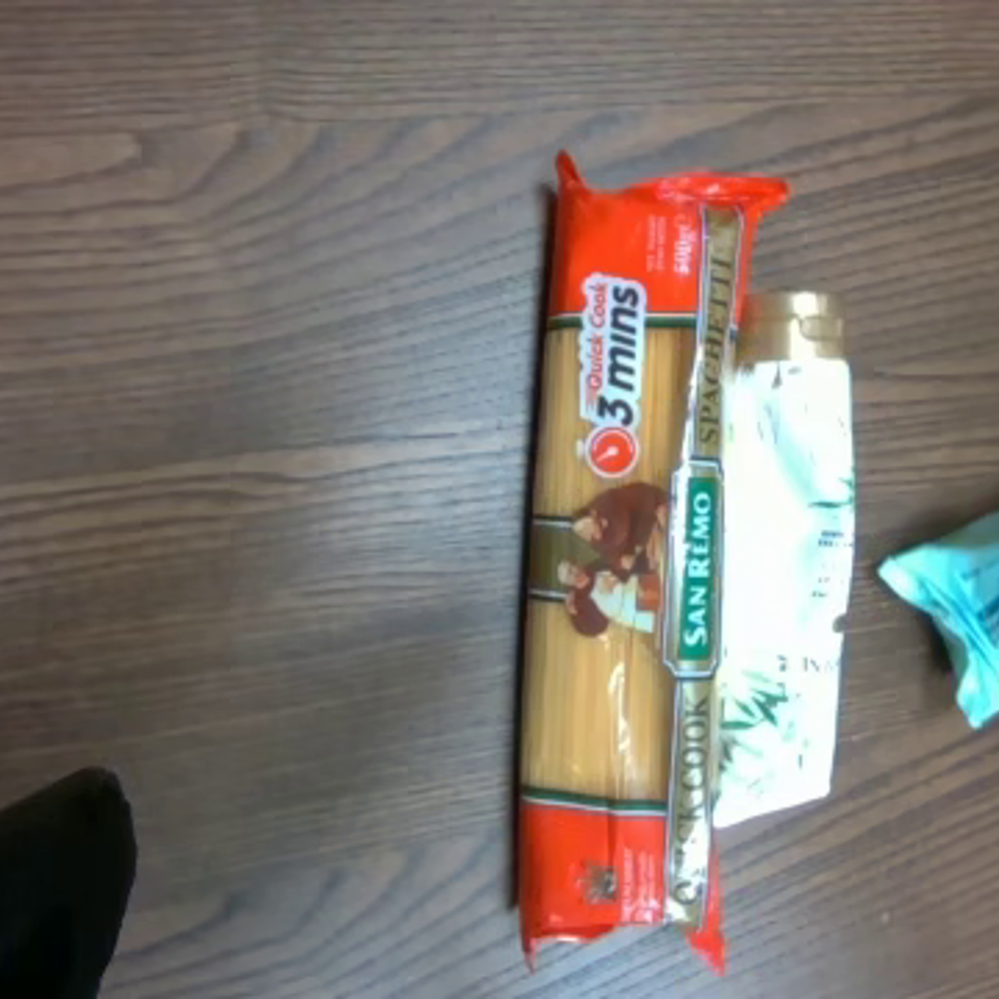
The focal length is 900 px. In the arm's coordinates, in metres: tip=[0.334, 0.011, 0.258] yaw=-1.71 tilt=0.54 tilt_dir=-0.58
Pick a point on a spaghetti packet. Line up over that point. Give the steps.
Spaghetti packet: at (650, 237)
Where the gripper would land: (418, 601)
Gap right in the image ≈ 0.080 m
Gap up in the image ≈ 0.137 m
Image right, in the arm's axes = (cos(yaw), sin(yaw)) = (cos(-1.71), sin(-1.71)) = (-0.139, -0.990)
Image up, in the arm's axes = (-sin(yaw), cos(yaw)) = (0.990, -0.139)
Move = gap right × image right + gap up × image up = 0.080 × (-0.139, -0.990) + 0.137 × (0.990, -0.139) = (0.125, -0.098) m
New position = tip + move = (0.334, 0.011) + (0.125, -0.098) = (0.459, -0.087) m
Length of the move = √(0.125² + (-0.098)²) = 0.159 m
Lined up before moving (within 0.02 m)? 0.159 ≥ 0.02, so no
